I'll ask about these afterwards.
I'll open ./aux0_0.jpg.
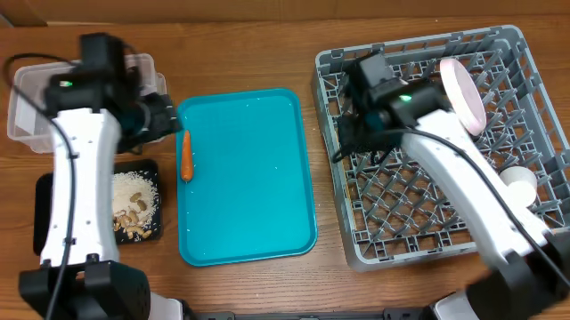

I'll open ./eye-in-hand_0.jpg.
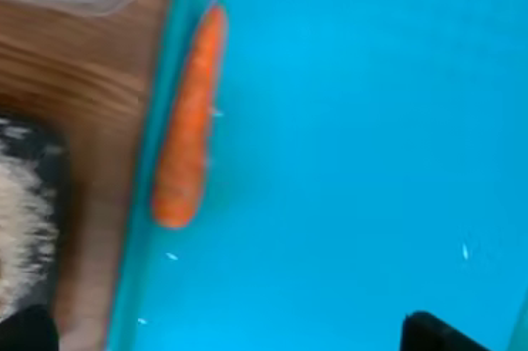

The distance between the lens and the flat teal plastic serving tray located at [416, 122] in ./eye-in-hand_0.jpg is 30 cm.
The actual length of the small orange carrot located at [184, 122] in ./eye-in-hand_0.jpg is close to 13 cm.
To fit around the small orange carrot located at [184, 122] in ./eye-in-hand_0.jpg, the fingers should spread 2 cm.
